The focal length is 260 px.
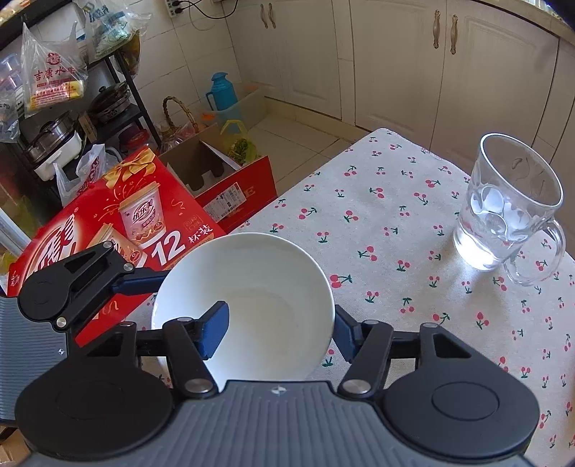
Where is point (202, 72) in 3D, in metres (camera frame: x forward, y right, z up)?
(1.281, -0.442, 1.016)

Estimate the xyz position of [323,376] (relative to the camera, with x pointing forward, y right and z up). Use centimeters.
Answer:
(16.8, 3.2, -9.0)

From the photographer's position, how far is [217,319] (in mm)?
117

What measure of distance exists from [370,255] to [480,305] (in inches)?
4.28

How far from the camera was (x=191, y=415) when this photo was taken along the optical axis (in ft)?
0.15

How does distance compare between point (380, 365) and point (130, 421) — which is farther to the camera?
point (380, 365)

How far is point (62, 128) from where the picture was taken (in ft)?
2.36

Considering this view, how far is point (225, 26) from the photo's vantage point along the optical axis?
1151 millimetres

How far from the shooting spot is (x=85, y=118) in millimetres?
820

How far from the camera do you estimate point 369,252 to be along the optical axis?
21.8 centimetres

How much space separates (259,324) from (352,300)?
0.08 meters

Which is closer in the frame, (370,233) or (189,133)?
(370,233)

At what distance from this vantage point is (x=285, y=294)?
159mm

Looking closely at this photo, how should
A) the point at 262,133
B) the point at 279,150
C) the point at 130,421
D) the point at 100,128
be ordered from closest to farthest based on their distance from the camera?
1. the point at 130,421
2. the point at 100,128
3. the point at 279,150
4. the point at 262,133

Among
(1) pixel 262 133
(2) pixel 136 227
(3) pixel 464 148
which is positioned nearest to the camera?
(2) pixel 136 227

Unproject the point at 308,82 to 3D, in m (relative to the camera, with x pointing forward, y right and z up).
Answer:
(1.135, 0.147, 0.809)

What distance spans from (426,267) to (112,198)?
1.456 ft

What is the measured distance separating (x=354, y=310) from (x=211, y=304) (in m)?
0.10

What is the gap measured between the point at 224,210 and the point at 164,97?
1039 mm

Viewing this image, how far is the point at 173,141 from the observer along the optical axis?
3.362 feet

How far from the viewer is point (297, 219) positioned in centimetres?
25.0

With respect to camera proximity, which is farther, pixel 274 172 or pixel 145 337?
pixel 274 172

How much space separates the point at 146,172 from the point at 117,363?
0.40m
